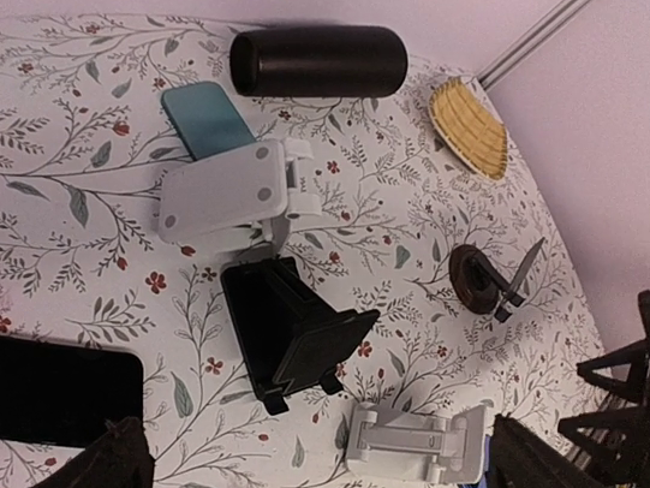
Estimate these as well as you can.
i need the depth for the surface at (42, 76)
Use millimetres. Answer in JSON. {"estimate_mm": 308}
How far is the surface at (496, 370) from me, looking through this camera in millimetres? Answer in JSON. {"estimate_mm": 461}
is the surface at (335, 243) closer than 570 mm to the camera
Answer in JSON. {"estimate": true}
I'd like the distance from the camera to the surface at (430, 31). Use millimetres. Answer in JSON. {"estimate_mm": 622}
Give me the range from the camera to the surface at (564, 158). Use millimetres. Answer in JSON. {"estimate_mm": 713}
